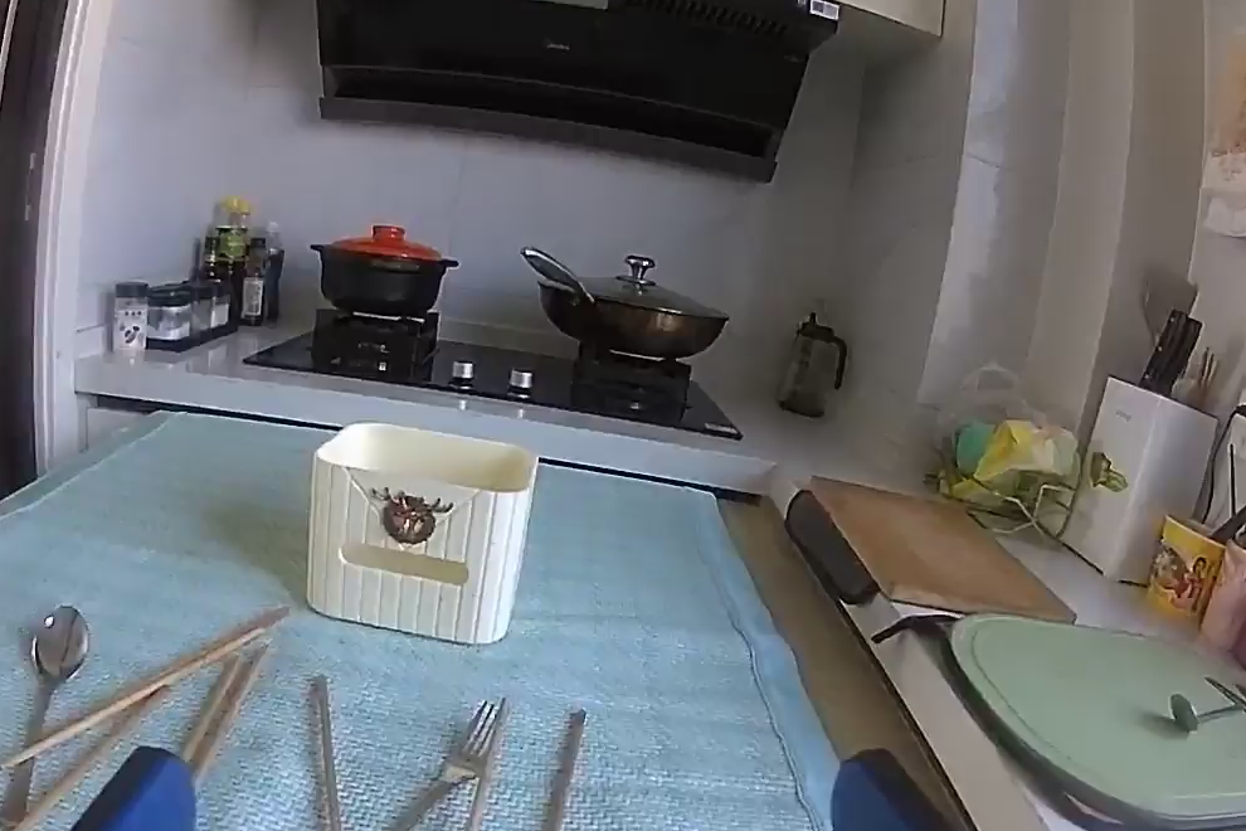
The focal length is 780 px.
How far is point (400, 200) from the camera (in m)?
1.467
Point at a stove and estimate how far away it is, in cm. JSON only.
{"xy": [407, 353], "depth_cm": 124.0}
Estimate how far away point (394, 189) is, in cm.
146.0
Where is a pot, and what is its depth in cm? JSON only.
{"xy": [631, 312], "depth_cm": 113.0}
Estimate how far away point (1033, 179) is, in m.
0.903
